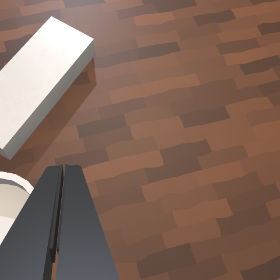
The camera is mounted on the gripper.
- est. distance the block @ (27, 87) to pixel (128, 61): 0.092 m
- point-to-point distance pixel (65, 67)–pixel (45, 25): 0.044 m
- viewer distance to the block @ (27, 87): 0.224 m
